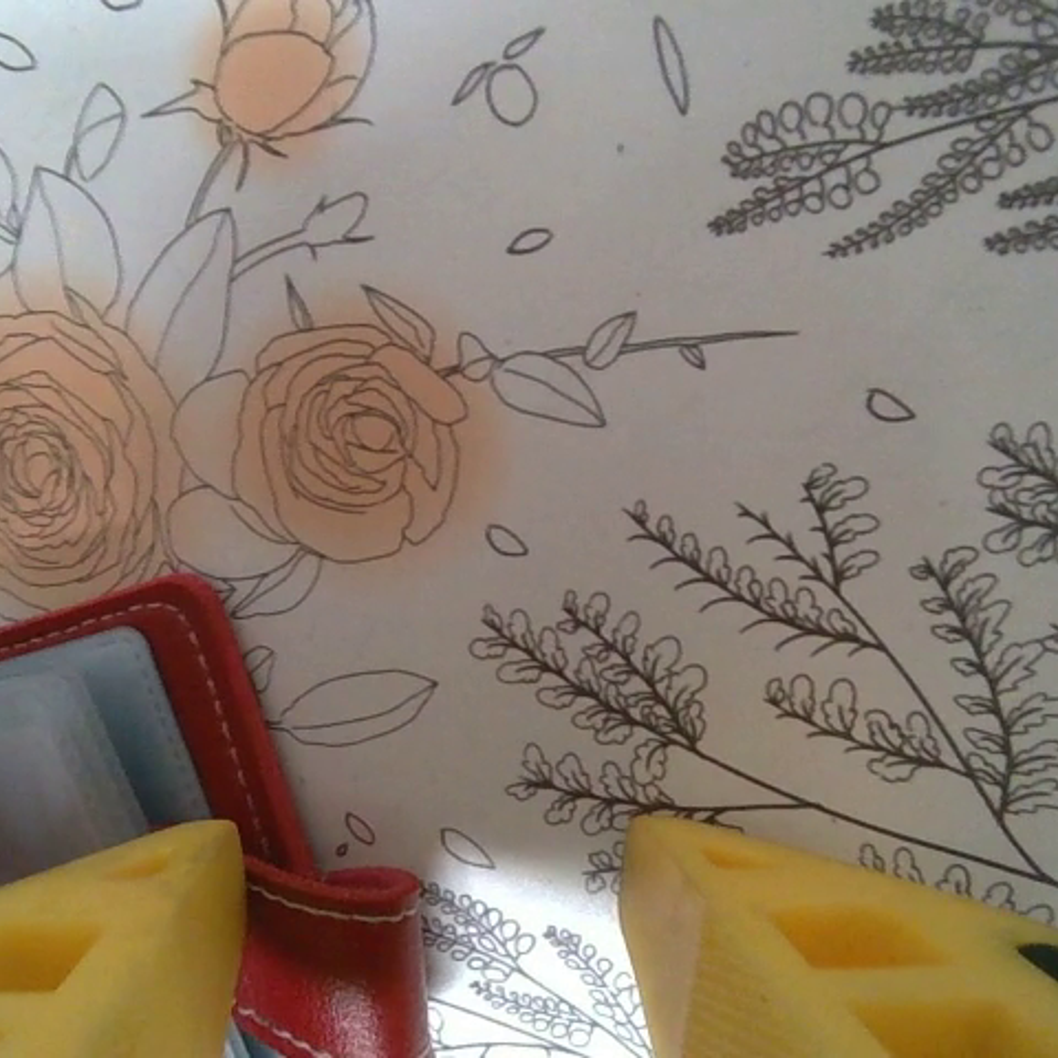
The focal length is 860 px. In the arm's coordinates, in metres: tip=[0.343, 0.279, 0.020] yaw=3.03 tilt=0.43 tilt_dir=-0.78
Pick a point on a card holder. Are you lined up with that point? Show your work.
Card holder: pixel (333, 953)
Spot straight below the gripper: (453, 828)
Error right in the picture ≈ -0.011 m
Error up in the picture ≈ -0.011 m
Picture right, in the arm's axes = (cos(yaw), sin(yaw)) = (cos(3.03), sin(3.03)) = (-0.994, 0.111)
Picture up, in the arm's axes = (-sin(yaw), cos(yaw)) = (-0.111, -0.994)
Move = error right × picture right + error up × picture up = -0.011 × (-0.994, 0.111) + (-0.011) × (-0.111, -0.994) = (0.012, 0.010) m
New position = tip + move = (0.343, 0.279) + (0.012, 0.010) = (0.355, 0.289) m
Distance to move = √(0.012² + 0.010²) = 0.016 m
Lined up (within 0.02 m)? 0.016 < 0.02, so yes
